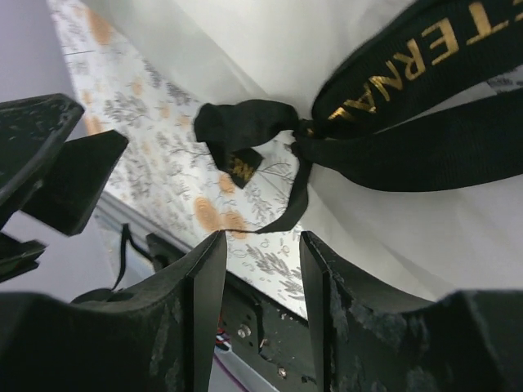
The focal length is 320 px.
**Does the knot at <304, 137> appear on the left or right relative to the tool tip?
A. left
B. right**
B

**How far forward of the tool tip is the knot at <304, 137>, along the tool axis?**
17 millimeters.

